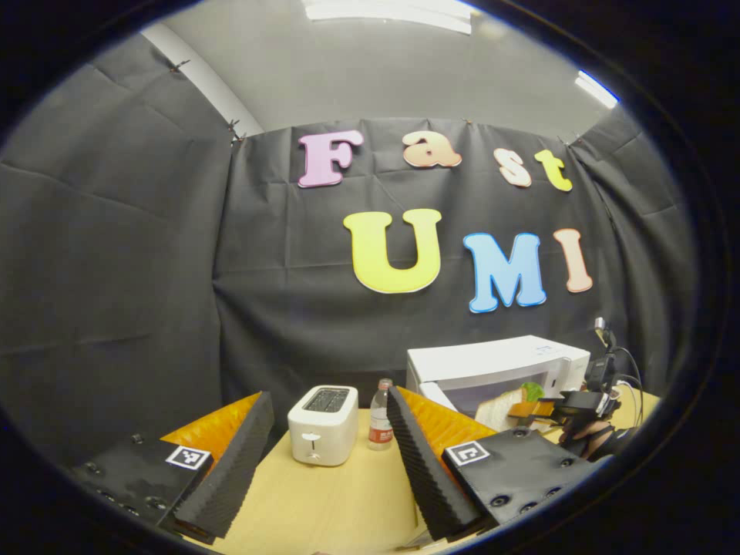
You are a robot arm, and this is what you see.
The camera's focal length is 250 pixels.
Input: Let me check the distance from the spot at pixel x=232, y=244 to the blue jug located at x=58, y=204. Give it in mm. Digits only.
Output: blue jug not found
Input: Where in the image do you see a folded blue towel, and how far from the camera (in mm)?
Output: not in view
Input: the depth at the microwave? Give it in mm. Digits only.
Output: 491
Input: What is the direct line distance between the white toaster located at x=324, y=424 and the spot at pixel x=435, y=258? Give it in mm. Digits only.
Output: 679
